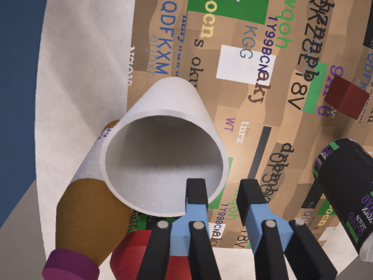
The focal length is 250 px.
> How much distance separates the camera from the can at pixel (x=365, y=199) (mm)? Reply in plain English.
In camera coordinates, the can at pixel (x=365, y=199) has a depth of 168 mm.
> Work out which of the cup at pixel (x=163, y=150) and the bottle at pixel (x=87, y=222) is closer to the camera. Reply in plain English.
Between the cup at pixel (x=163, y=150) and the bottle at pixel (x=87, y=222), the lens is nearest to the bottle.
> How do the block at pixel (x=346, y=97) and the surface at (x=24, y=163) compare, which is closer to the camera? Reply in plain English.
Comparing the block at pixel (x=346, y=97) and the surface at (x=24, y=163), the smaller distance from the camera belongs to the block at pixel (x=346, y=97).
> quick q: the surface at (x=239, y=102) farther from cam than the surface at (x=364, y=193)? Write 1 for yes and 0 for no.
1
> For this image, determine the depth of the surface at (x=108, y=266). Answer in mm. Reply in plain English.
The camera sees the surface at (x=108, y=266) at a depth of 353 mm.
